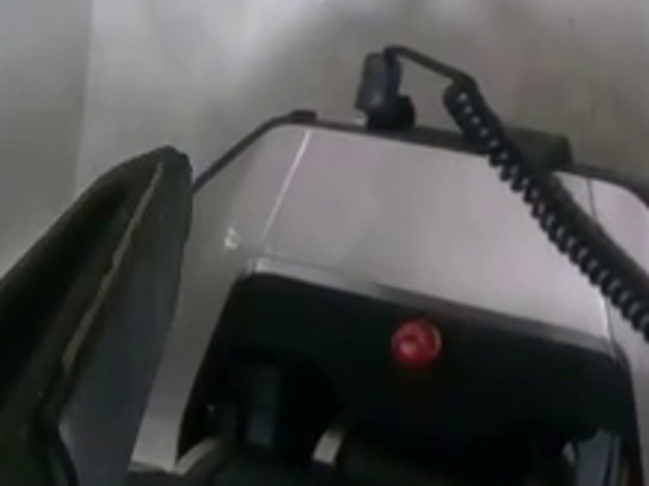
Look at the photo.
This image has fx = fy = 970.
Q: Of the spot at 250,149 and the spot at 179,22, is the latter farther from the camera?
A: Yes
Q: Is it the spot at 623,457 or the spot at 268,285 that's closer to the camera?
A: The spot at 623,457
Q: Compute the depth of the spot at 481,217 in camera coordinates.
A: 22.0 inches
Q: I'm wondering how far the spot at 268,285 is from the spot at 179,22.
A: 16.2 inches
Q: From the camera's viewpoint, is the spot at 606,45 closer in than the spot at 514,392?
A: No
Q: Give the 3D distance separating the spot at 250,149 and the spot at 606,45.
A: 11.7 inches
